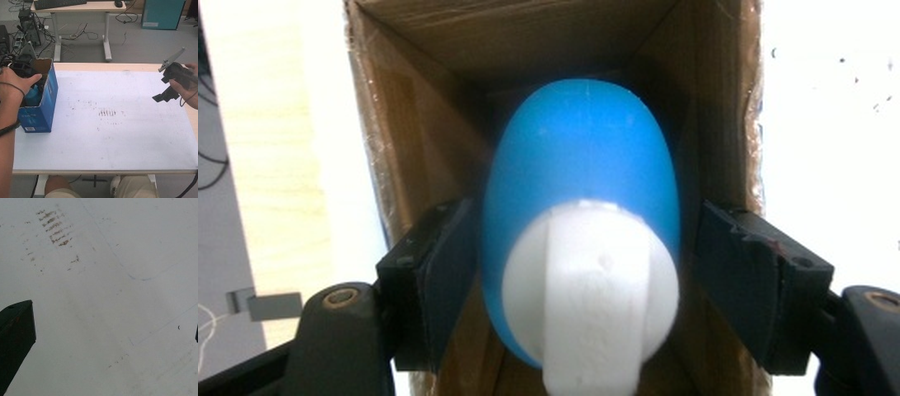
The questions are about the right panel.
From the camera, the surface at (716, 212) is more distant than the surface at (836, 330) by 0.8 inches.
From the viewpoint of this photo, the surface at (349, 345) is 2.1 inches away.
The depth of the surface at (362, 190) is 10.7 inches.
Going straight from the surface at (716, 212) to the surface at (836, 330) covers 1.2 inches.
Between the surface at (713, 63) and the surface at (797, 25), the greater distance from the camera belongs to the surface at (797, 25).
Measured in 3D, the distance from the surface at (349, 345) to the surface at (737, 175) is 3.3 inches.
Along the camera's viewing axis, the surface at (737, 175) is 3.3 inches out.
